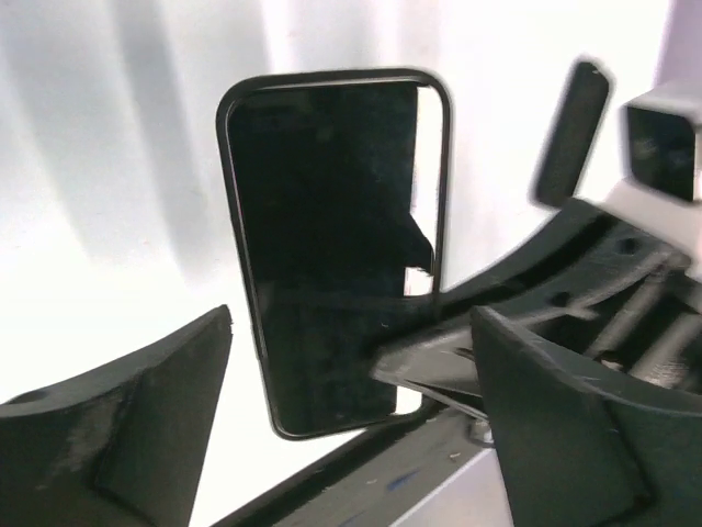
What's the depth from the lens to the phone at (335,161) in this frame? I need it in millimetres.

The depth is 142mm.

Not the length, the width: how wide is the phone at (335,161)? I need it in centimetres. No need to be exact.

8cm wide.

